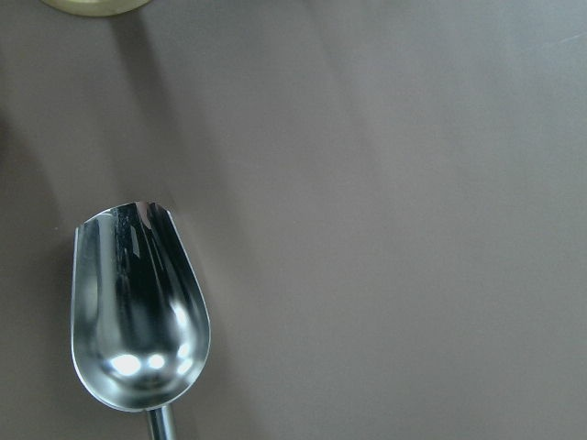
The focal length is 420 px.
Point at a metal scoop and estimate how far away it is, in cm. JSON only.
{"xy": [138, 313], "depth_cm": 31.1}
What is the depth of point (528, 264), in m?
0.354
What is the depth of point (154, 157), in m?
0.333
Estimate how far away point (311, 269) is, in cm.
34.3
